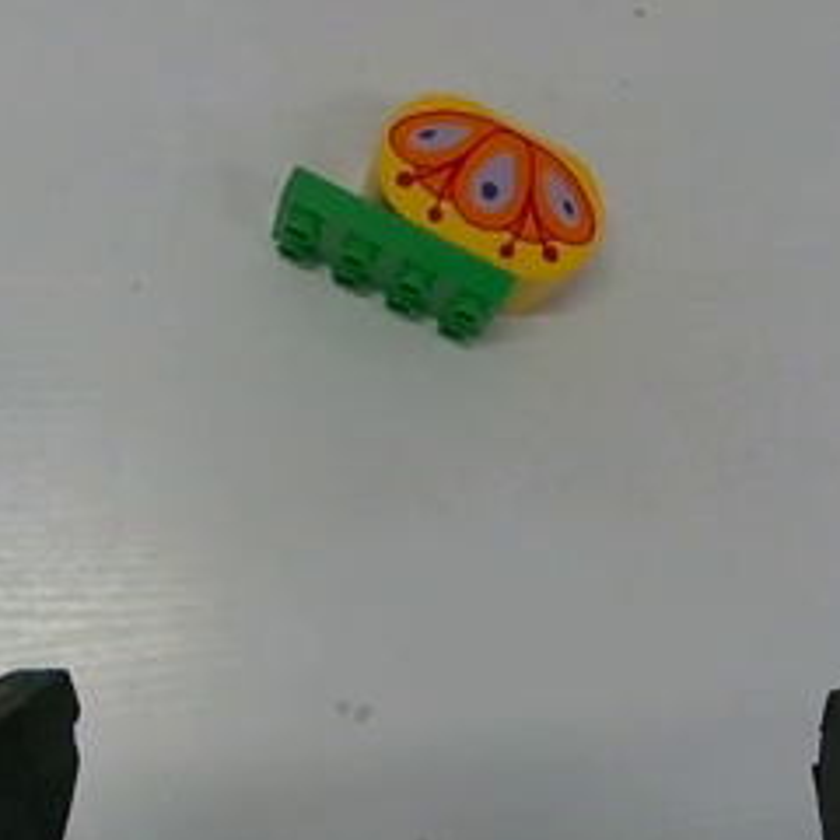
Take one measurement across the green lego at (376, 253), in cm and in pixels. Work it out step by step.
Physical size ≈ 6.1 cm
Endpoints: (283, 207), (495, 313)
Size in pixels = √((495 − 283)² + (313 − 207)²) = 237 px
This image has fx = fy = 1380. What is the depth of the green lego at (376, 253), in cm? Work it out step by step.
Distance from the camera = focal length × physical size ÷ size in pixels = 1380 × 6.1 ÷ 237 = 35.5 cm
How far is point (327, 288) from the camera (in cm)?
37.7
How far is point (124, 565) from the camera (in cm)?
35.6
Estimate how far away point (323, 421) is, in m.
0.373
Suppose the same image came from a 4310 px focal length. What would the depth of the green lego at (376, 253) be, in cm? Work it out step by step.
Distance from the camera = focal length × physical size ÷ size in pixels = 4310 × 6.1 ÷ 237 = 110.9 cm
